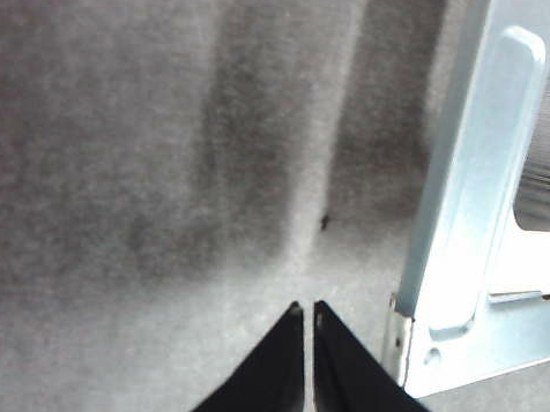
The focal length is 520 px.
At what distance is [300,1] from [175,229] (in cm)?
6.3

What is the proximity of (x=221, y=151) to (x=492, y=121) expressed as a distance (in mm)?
62

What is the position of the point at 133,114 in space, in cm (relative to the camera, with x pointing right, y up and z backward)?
(-3.0, 1.9, -11.2)

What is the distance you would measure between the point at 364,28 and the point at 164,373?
0.339 feet

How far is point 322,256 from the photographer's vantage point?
15.4cm

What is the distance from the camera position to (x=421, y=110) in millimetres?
160

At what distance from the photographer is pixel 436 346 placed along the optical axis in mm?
121

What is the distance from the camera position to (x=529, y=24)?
4.31 inches

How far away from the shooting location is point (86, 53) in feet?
0.340

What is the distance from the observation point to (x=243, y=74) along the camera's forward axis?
0.123 meters

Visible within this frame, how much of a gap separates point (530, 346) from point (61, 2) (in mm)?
144

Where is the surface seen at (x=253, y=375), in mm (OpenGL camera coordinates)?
(-3, -28, -88)

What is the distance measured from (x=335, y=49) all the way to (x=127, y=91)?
56mm

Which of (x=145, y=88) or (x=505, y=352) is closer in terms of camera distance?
(x=145, y=88)

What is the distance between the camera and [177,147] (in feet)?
0.391

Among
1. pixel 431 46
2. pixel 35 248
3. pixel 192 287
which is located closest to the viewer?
pixel 35 248

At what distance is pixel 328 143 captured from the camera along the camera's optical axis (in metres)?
0.143

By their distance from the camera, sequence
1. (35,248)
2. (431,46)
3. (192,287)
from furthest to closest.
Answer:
1. (431,46)
2. (192,287)
3. (35,248)

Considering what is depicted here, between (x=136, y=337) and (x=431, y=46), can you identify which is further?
(x=431, y=46)

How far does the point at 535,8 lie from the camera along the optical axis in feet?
0.359

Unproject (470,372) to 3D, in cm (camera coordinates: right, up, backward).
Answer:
(4.9, -4.2, -13.1)

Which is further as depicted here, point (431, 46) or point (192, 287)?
point (431, 46)

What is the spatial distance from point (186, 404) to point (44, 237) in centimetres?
6.0
